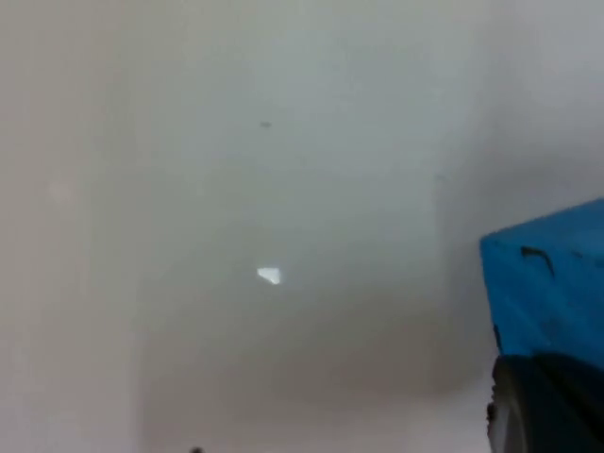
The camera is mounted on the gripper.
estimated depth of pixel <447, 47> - 5.5 in
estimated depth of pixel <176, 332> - 4.7 in
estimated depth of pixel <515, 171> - 5.9 in
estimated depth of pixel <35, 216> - 4.2 in
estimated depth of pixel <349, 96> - 5.1 in
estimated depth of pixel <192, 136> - 4.6 in
